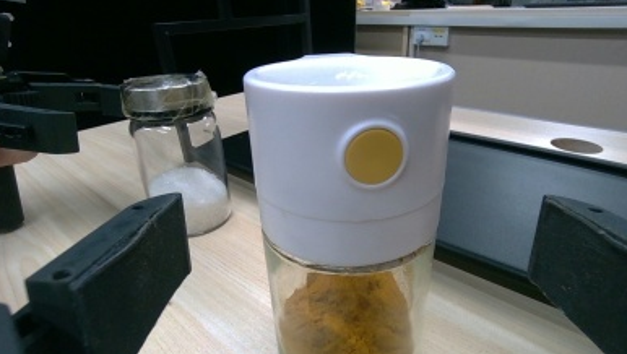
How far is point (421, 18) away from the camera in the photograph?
1.625 metres

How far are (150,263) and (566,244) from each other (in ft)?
0.306

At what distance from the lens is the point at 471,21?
149.4 cm

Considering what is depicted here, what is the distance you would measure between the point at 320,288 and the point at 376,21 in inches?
74.54

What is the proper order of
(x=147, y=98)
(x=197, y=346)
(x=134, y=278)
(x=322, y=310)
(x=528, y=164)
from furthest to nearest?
1. (x=528, y=164)
2. (x=147, y=98)
3. (x=197, y=346)
4. (x=322, y=310)
5. (x=134, y=278)

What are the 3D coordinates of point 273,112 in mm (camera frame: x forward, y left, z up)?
(87, 10, 16)

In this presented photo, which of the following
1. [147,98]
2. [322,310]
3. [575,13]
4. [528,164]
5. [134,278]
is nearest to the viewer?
[134,278]

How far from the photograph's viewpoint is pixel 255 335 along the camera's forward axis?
0.188 m

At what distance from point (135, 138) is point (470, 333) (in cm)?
24.4

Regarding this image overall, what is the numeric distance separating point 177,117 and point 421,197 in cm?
19.8

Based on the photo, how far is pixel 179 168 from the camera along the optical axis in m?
0.256

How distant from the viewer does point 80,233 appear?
28.2 cm

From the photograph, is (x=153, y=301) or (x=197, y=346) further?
(x=197, y=346)

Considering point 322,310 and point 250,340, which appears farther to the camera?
point 250,340

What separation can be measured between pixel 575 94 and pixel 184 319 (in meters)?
1.640

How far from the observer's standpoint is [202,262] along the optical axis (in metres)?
0.244

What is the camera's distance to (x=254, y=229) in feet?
0.900

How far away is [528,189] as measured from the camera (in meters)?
0.308

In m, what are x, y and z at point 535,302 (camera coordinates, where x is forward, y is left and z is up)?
(0.193, -0.125, -0.071)

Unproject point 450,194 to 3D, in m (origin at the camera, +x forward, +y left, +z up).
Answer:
(0.308, -0.121, -0.015)

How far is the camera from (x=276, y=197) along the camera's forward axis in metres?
0.099

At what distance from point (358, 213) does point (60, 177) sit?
1.307ft

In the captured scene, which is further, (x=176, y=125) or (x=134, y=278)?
(x=176, y=125)
